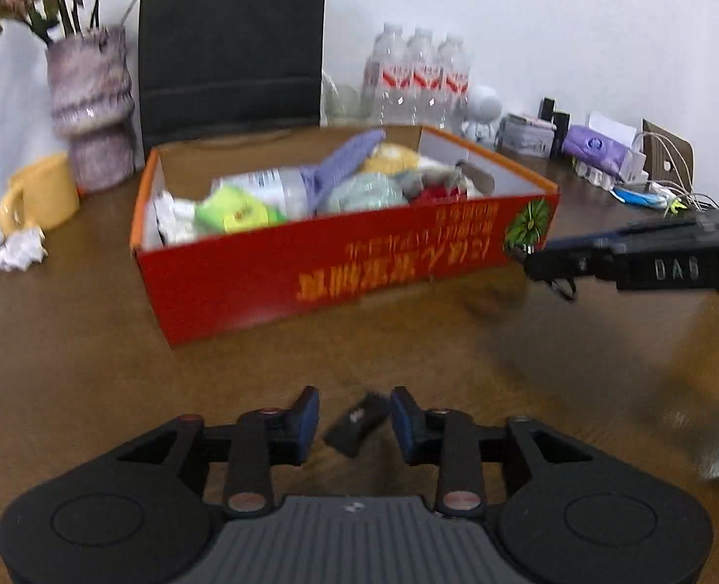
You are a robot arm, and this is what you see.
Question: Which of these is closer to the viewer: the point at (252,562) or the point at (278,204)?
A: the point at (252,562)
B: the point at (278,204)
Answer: A

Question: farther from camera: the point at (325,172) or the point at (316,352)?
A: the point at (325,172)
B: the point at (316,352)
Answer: A

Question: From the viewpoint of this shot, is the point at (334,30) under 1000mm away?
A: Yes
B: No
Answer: A

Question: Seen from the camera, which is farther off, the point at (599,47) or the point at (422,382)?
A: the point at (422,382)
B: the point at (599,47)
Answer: B

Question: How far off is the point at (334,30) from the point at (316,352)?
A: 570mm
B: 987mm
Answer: A

